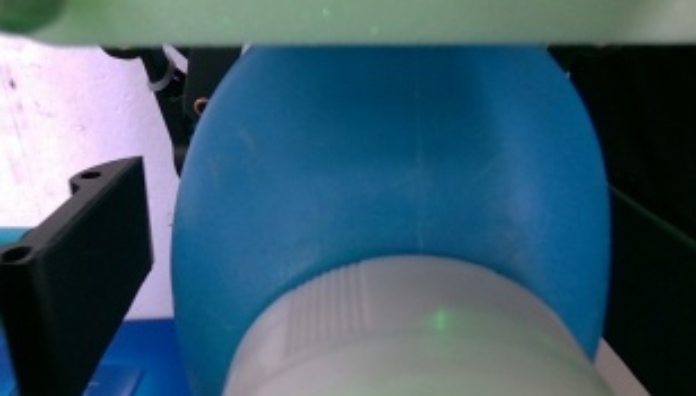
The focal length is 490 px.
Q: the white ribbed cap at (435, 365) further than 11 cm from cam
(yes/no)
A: no
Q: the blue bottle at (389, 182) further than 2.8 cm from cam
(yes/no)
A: yes
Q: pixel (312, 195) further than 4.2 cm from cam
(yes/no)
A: yes
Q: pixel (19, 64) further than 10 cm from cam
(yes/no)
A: yes
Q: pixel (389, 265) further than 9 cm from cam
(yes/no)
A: no
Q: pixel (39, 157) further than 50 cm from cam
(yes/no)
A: no
